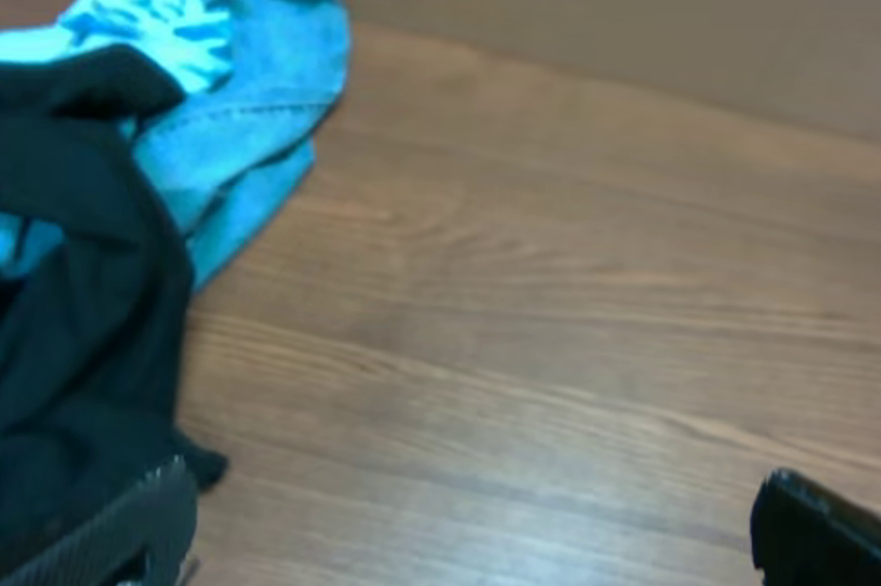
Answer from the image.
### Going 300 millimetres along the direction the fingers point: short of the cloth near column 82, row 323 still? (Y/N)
N

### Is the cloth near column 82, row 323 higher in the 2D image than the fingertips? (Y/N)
Y

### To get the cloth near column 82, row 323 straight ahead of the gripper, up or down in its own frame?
down

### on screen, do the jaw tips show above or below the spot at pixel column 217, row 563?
above

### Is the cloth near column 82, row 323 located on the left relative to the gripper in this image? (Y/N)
Y

